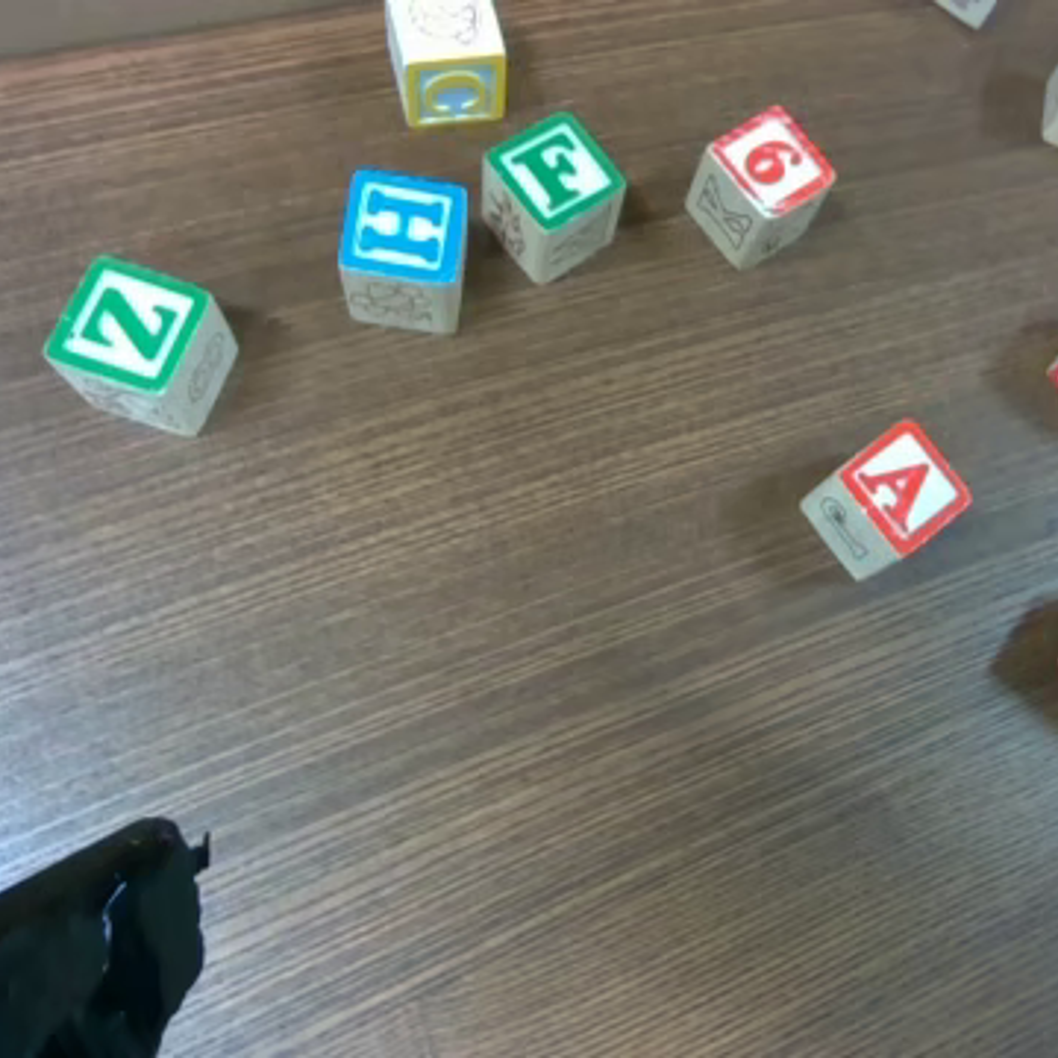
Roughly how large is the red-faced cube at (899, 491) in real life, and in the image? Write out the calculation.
Real span ~ 4.0 cm
Endpoints: (829, 547), (942, 458)
Span in the image = sqrt((942 - 829)**2 + (547 - 458)**2) = 144 px
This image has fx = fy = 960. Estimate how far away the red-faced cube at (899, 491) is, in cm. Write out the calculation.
Distance from the camera = focal length * real span / span in the image = 960 * 4.0 / 144 = 26.7 cm
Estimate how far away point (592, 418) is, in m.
0.28
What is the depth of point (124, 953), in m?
0.08
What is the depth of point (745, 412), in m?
0.29
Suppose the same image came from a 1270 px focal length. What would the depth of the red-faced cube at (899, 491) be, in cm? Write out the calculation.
Distance from the camera = focal length * real span / span in the image = 1270 * 4.0 / 144 = 35.3 cm
